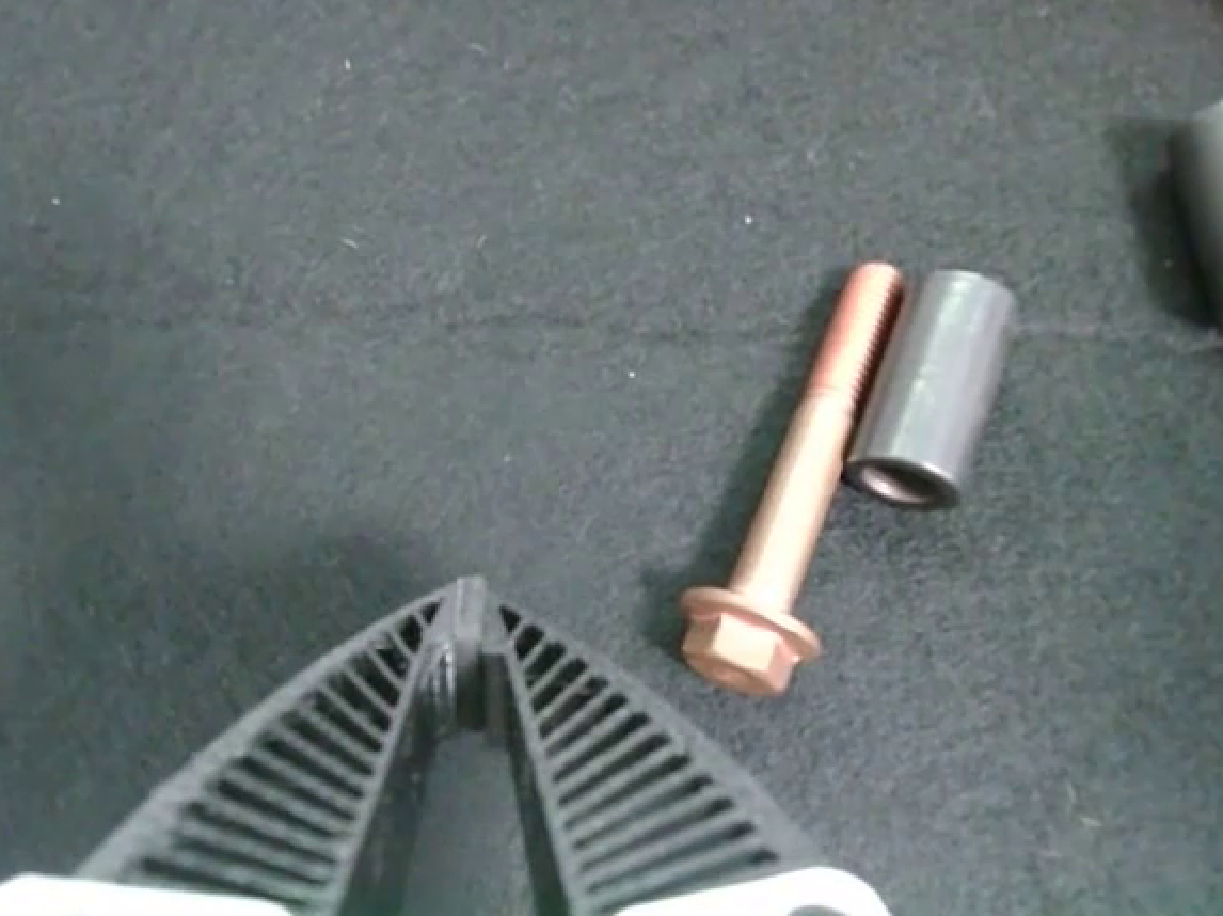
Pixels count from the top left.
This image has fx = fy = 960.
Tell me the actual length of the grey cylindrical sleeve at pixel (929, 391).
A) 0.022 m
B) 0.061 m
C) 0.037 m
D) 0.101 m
C) 0.037 m
